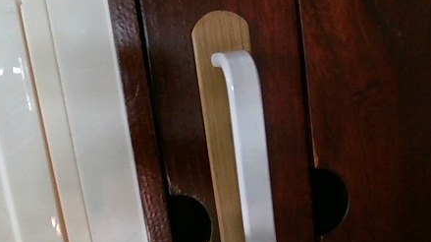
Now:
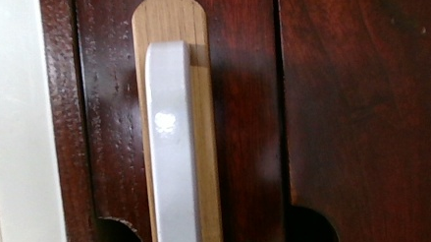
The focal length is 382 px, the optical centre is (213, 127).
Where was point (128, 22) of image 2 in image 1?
[187, 35]
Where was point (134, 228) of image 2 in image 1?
[200, 200]
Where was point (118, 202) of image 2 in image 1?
[184, 180]
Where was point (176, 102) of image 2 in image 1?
[252, 99]
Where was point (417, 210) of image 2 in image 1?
[398, 162]
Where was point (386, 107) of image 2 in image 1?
[376, 90]
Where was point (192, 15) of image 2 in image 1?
[239, 28]
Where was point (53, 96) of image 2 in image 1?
[128, 99]
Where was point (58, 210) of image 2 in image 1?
[135, 192]
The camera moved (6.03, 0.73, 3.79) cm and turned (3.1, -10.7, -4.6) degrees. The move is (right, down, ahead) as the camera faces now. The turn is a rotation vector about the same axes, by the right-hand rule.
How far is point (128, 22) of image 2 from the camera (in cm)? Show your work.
In image 1: (187, 35)
Lens distortion: small
With the camera's turn undone = (187, 35) rotated by (-3.1, 10.7, 4.6) degrees = (265, 57)
Disparity in x = 265 − 128 = 137 px
Pixels from centre = 265 − 213 = 52 px
Depth = (focal length × move right − pixels from centre × move ahead) / disparity = (382 × 6.03 − 52 × 3.79) / 137 = (2303.46 − 197.08) / 137 = 2106.38 / 137 = 15.4 cm
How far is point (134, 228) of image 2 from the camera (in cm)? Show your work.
In image 1: (200, 200)
Lens distortion: small
With the camera's turn undone = (200, 200) rotated by (-3.1, 10.7, 4.6) degrees = (265, 224)
Disparity in x = 265 − 134 = 131 px
Pixels from centre = 265 − 213 = 52 px
Depth = (focal length × move right − pixels from centre × move ahead) / disparity = (382 × 6.03 − 52 × 3.79) / 131 = (2303.46 − 197.08) / 131 = 2106.38 / 131 = 16.1 cm
